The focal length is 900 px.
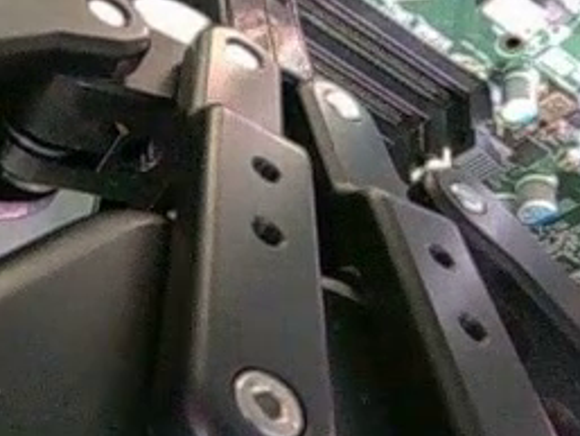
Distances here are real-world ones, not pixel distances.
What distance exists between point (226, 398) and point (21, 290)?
0.058ft

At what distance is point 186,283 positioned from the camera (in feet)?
0.23

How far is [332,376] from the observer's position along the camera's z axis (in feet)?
0.26

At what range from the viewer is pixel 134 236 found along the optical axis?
78 millimetres

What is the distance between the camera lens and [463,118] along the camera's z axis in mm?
182

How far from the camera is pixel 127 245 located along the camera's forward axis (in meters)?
0.08

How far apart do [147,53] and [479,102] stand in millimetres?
94

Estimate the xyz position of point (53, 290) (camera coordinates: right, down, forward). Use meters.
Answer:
(-0.018, 0.006, 0.067)

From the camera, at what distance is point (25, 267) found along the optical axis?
0.223 feet

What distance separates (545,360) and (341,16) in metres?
0.09

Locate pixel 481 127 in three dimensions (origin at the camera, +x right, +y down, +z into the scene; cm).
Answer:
(3.6, -1.7, 18.2)

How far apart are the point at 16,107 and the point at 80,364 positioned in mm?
45

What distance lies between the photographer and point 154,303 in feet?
0.24

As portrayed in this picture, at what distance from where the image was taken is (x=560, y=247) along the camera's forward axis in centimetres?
22.7

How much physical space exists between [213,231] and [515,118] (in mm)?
122

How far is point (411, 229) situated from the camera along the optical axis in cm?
9.3

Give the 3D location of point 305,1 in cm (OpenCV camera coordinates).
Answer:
(0.2, -4.0, 17.0)
